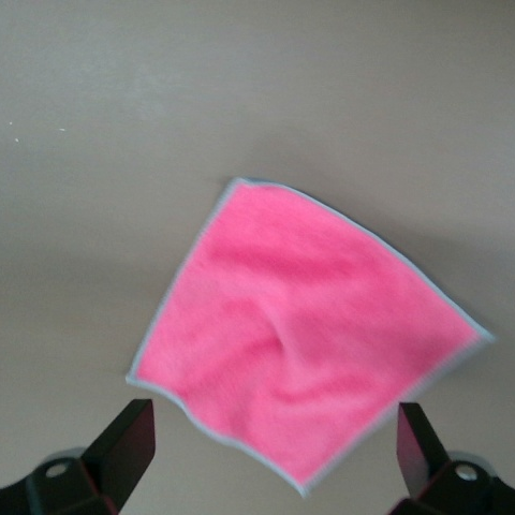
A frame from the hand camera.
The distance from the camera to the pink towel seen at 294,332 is 0.352 meters.
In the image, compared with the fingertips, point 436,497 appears lower.
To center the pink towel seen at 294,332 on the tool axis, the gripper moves 0.002 meters to the right and 0.024 meters down.
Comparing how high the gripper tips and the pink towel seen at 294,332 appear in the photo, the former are lower.
